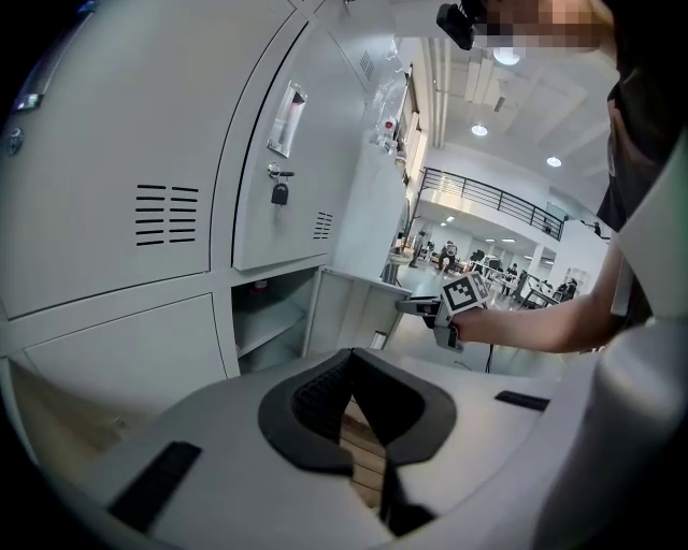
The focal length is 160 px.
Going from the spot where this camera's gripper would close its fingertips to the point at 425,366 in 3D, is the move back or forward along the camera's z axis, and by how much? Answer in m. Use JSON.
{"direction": "back", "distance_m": 0.034}

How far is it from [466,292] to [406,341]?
1687 mm

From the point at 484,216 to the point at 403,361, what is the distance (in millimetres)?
6712

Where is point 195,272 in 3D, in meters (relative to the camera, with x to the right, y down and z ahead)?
(-0.187, 0.001, 0.159)

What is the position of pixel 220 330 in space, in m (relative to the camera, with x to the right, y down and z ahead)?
(-0.201, 0.095, 0.215)

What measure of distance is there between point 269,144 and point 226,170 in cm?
6.4

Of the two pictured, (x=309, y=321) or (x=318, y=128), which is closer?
(x=318, y=128)

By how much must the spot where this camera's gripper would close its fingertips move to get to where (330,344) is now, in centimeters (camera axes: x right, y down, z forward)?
(-5.7, 18.6, 39.4)

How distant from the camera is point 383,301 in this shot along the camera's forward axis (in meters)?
0.437

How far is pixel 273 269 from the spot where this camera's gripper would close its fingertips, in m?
0.229

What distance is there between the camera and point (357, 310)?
1.488 feet

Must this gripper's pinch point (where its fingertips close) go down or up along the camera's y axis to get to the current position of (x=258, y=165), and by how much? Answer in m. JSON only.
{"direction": "up", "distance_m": 0.188}

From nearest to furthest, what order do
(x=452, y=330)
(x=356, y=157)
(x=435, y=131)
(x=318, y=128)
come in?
(x=318, y=128)
(x=452, y=330)
(x=356, y=157)
(x=435, y=131)

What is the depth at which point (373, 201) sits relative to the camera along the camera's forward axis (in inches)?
17.97

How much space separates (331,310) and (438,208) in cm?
598.8

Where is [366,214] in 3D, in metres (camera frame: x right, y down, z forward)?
(0.058, -0.164, 0.447)

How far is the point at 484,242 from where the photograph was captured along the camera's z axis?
15.178ft

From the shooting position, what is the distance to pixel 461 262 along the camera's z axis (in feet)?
15.724

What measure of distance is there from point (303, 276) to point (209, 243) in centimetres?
36.2

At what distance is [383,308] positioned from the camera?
443 millimetres

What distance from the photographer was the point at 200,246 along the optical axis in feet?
0.513

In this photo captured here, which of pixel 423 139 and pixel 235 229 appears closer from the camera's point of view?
pixel 235 229

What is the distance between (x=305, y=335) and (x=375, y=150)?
600 mm

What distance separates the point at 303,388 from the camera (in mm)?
63

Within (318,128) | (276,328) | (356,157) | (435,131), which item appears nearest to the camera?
(318,128)

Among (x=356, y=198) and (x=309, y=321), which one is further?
(x=309, y=321)

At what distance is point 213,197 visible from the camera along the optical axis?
0.489 ft
